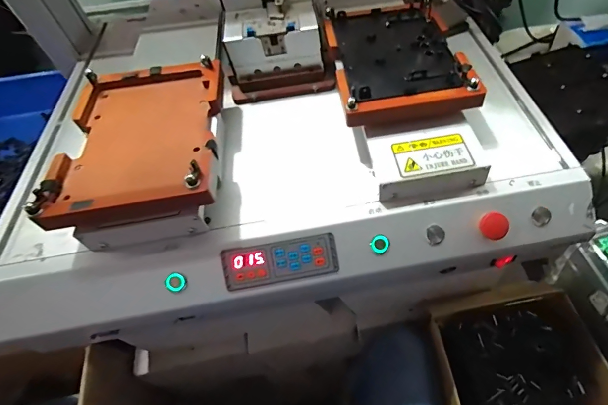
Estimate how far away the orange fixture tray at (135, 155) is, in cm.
41.1
